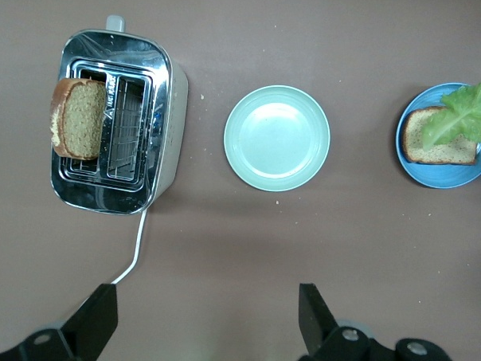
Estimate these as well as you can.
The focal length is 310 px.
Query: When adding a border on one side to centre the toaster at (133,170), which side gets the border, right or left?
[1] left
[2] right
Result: [1]
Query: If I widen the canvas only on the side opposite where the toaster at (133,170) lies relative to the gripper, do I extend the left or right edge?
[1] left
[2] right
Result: [2]
